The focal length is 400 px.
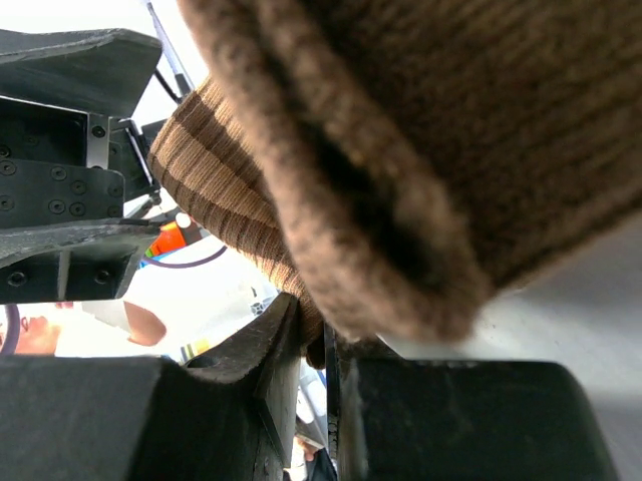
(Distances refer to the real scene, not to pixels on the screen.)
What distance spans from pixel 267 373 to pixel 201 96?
101 mm

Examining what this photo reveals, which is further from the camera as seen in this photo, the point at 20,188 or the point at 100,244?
the point at 20,188

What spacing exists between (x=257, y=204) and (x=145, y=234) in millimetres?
37

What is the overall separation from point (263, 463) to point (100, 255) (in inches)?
4.78

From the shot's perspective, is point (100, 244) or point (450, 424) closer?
point (450, 424)

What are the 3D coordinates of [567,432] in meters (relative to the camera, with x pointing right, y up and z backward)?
(0.018, -0.015, -0.030)

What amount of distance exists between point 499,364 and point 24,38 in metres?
0.174

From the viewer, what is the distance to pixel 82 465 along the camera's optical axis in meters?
0.029

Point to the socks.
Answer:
[431, 131]

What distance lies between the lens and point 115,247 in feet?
0.461

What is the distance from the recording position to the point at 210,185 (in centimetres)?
13.5

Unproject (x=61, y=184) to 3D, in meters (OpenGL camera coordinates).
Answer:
(-0.121, 0.024, -0.176)

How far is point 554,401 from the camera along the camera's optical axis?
31mm

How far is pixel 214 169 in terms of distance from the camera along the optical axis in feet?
0.444

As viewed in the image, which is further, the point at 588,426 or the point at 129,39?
the point at 129,39

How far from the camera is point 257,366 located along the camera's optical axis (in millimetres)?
69

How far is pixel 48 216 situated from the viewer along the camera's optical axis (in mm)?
173

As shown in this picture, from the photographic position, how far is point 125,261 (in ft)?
0.538
